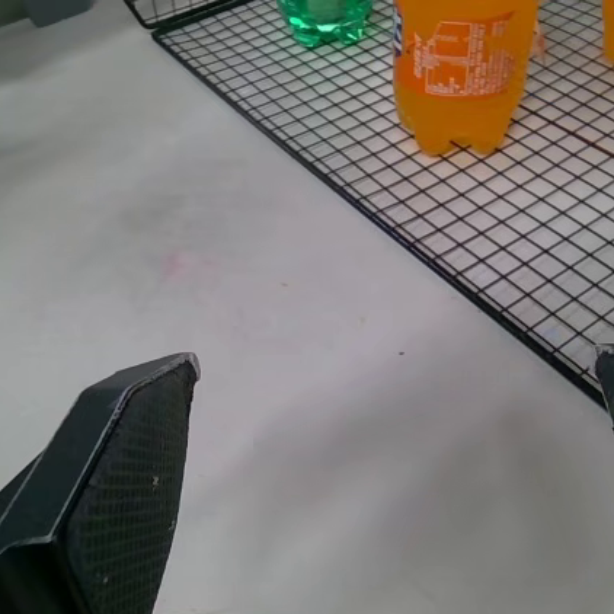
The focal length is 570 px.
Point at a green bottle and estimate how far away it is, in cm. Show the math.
Pixel: (319, 22)
Opposite edges: (288, 24), (364, 24)
Size in pixels = 364 - 288 = 76 px
True size ≈ 4.6 cm
Distance = focal length × true size / size in pixels = 570 × 4.6 / 76 = 34.5 cm
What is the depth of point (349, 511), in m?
0.171
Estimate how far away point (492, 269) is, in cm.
23.0
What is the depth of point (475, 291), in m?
0.224
